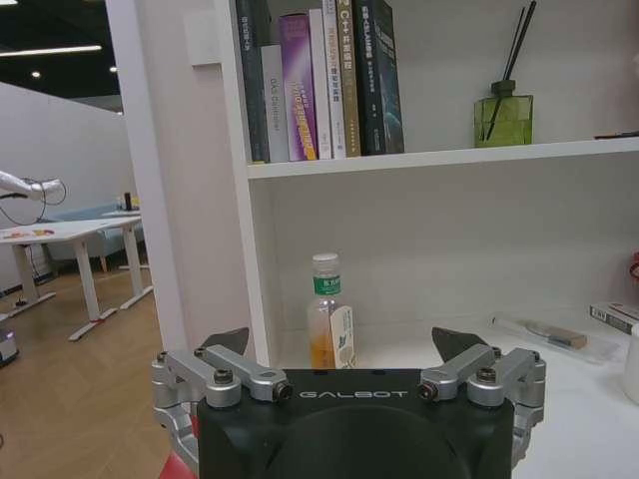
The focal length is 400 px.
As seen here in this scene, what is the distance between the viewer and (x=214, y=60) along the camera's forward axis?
67.2cm

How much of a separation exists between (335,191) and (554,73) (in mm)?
461

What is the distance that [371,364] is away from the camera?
66.5 centimetres

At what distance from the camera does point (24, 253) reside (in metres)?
3.46

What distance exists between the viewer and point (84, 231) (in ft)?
9.64

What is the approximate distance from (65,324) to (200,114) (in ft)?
10.08

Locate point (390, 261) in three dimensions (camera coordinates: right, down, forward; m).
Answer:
(0.141, 0.033, 0.798)

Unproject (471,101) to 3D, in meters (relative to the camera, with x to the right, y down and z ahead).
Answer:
(0.282, -0.271, 0.734)

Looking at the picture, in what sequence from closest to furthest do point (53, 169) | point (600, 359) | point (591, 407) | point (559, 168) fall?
point (591, 407) < point (600, 359) < point (559, 168) < point (53, 169)

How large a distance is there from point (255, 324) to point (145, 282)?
322.6 centimetres

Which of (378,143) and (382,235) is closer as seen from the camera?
(378,143)

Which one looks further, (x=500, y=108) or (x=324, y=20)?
(x=500, y=108)

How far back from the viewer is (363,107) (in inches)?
22.02

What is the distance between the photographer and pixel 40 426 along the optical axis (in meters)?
1.83

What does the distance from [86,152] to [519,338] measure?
5570 millimetres

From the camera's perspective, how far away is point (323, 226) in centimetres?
78.1

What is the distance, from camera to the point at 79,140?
4.86m
